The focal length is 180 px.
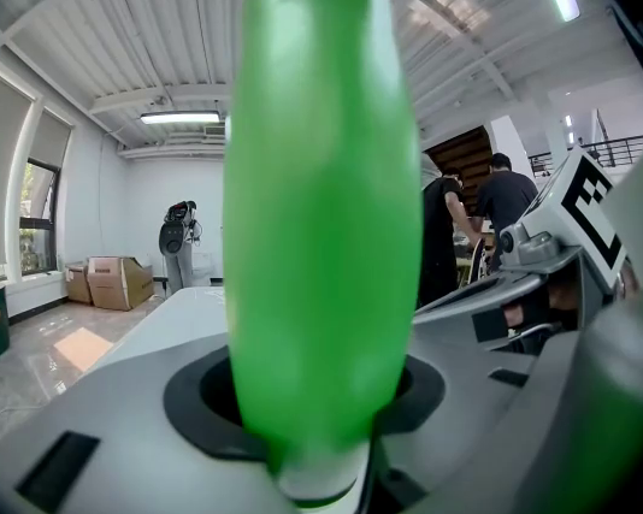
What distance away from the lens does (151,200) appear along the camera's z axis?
2413 mm

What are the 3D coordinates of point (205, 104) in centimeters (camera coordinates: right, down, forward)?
(-155.1, -208.7, 167.2)

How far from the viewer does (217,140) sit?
7.644 ft

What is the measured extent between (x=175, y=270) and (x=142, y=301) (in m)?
0.656

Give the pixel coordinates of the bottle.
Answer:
[322,211]

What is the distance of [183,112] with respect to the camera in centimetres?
145.7

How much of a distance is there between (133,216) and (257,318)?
419.2 cm

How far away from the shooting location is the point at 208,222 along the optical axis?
9.457ft

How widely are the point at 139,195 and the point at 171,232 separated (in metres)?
1.932

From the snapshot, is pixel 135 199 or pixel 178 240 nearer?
pixel 178 240

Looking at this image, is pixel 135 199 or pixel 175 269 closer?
pixel 175 269

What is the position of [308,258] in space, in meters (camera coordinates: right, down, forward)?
(-0.006, 0.001, 0.088)

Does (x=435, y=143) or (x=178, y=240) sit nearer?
(x=178, y=240)

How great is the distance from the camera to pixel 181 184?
2.605 m

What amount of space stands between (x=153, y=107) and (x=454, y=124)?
14.407 feet

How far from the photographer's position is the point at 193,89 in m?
1.294

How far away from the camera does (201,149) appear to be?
2338 millimetres

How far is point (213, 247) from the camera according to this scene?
2.957 metres
